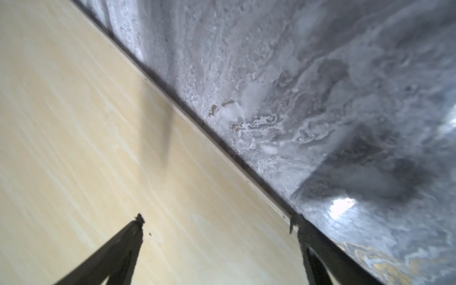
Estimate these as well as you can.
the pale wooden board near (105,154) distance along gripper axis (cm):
7.6
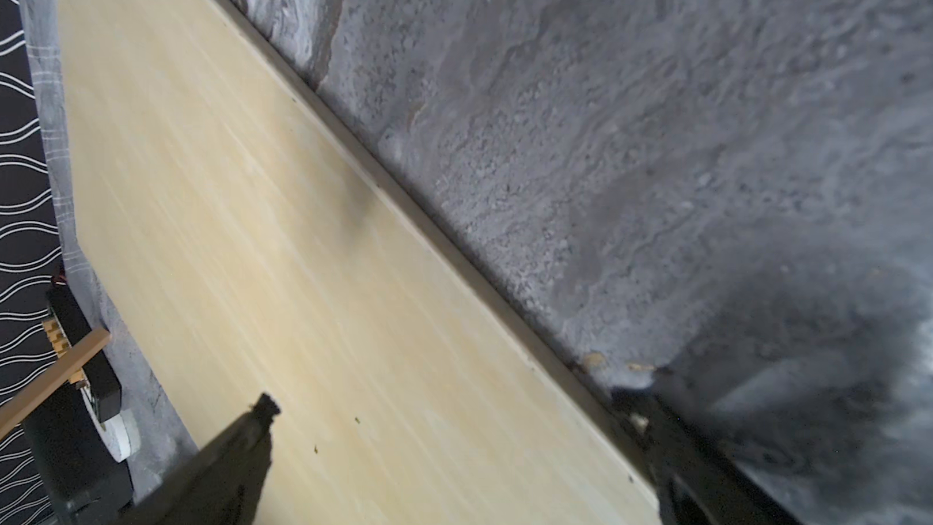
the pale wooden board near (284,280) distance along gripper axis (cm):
6.8
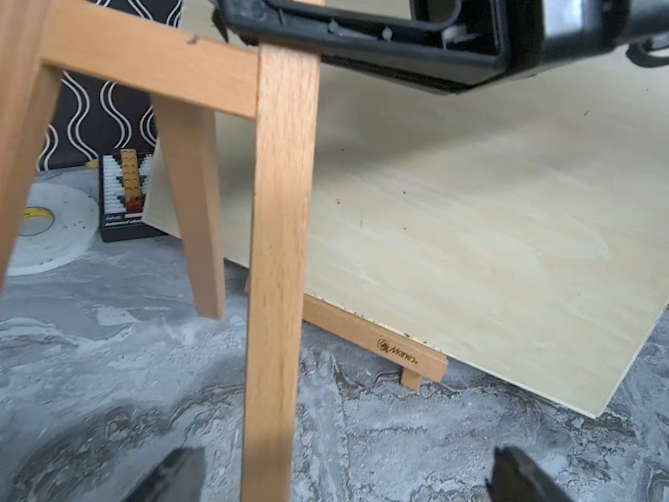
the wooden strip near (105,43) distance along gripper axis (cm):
7.9
